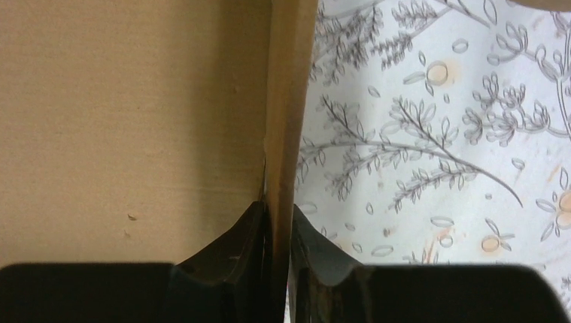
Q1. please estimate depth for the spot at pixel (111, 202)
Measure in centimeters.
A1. 15.0cm

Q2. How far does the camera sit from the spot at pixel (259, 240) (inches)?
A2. 4.3in

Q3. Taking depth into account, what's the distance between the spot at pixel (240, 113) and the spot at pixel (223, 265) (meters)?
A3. 0.081m

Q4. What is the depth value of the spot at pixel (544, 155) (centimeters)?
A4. 15.2cm

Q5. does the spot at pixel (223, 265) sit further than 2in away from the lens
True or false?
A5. true

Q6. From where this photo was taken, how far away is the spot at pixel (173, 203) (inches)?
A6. 6.0in

